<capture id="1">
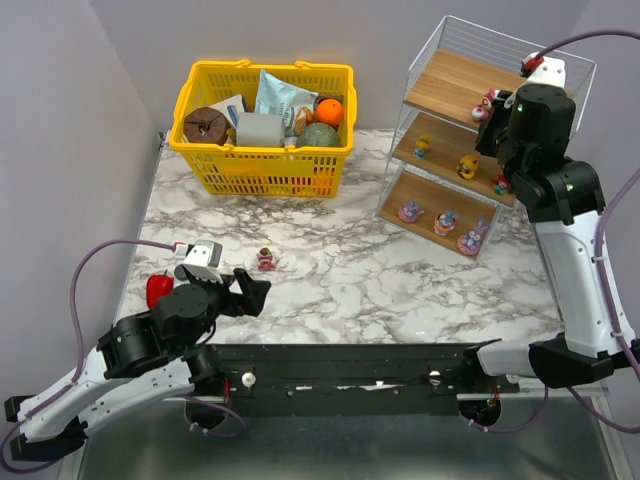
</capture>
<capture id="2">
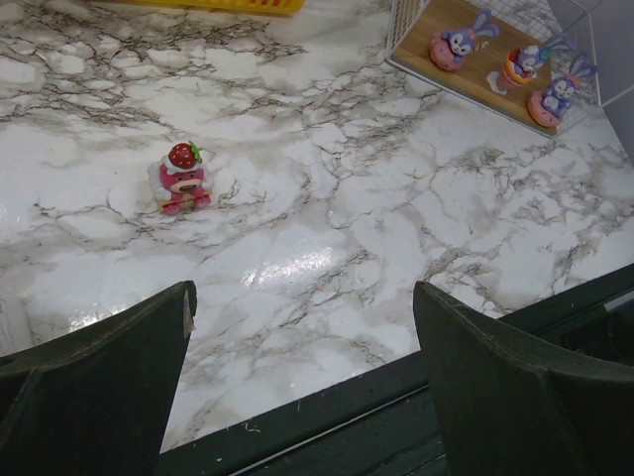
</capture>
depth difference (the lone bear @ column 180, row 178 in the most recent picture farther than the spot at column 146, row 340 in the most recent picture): 213 mm
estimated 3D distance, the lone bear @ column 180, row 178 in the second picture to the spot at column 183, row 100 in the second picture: 123 mm
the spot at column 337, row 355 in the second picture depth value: 374 mm
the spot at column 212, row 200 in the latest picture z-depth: 376 mm
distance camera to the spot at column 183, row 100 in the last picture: 398 mm
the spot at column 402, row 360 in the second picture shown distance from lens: 398 mm
